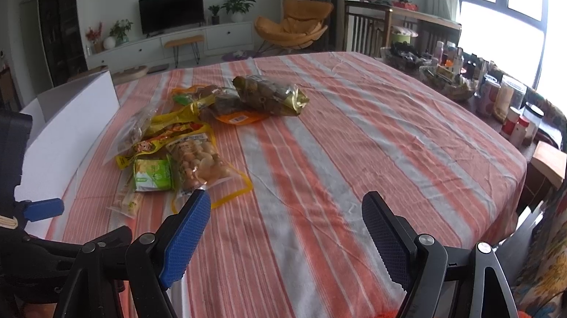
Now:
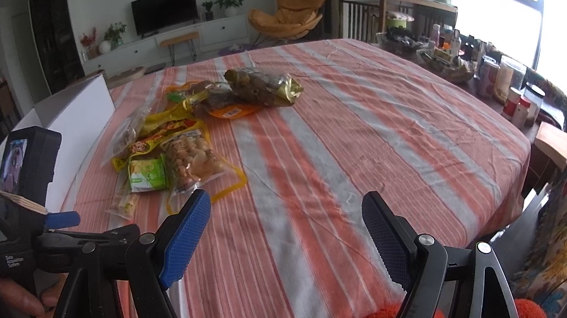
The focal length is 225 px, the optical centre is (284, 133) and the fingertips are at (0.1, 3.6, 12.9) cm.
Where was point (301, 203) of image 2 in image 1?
[304, 210]
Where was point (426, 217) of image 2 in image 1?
[424, 229]
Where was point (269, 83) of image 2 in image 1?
[276, 92]
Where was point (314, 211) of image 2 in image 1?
[317, 219]
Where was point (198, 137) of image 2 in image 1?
[205, 141]
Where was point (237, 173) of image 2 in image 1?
[243, 179]
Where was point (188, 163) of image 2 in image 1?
[195, 166]
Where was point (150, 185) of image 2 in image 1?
[155, 185]
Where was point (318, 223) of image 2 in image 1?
[321, 231]
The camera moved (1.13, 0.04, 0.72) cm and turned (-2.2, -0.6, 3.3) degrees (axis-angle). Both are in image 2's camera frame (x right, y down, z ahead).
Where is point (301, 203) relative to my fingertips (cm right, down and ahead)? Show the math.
In image 1: (304, 210)
Lens distortion: small
Corrected for the turn = (304, 210) rotated by (2.2, 0.6, -3.3) degrees = (310, 199)
Disparity in x = 310 - 301 = 9 px, too small to triangulate
Estimated depth ≈ 22.0 cm
Right of the camera ≈ 1.7 cm
Down from the camera ≈ 7.1 cm
From the fingertips = (right, down, depth) - fingertips = (1.7, 7.1, 22.0) - (0.1, 3.6, 12.9) = (1.6, 3.5, 9.1) cm
Between the fingers? no
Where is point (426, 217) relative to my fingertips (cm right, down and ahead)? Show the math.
In image 1: (424, 229)
Lens distortion: too large to triangulate
Estimated depth ≈ 18.5 cm
Right of the camera ≈ 14.6 cm
Down from the camera ≈ 8.7 cm
From the fingertips = (right, down, depth) - fingertips = (14.6, 8.7, 18.5) - (0.1, 3.6, 12.9) = (14.5, 5.1, 5.6) cm
Between the fingers? no
